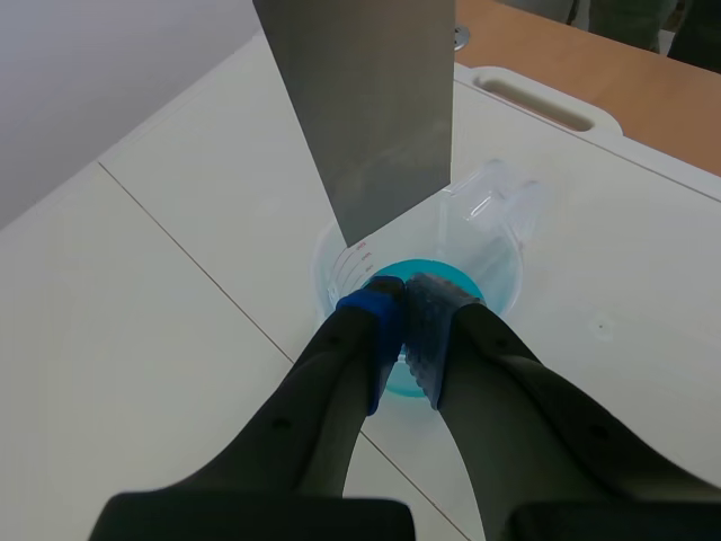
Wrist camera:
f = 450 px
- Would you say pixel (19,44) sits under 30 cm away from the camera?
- no
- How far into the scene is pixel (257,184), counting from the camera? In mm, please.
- 366 mm
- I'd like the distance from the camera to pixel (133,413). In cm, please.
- 29 cm
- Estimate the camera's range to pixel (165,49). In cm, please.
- 52 cm
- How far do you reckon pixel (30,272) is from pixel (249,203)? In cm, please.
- 19 cm
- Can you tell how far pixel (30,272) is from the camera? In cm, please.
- 37 cm
